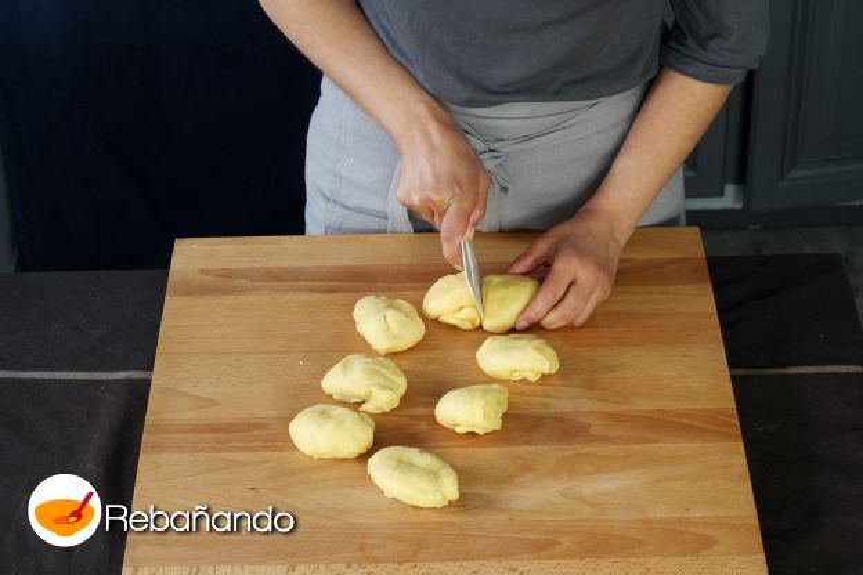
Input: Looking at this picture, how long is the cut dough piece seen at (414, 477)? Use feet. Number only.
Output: 0.3
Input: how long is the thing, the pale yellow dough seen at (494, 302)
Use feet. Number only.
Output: 0.4
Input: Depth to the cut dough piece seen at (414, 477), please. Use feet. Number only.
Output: 5.1
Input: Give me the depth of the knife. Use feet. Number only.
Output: 5.6
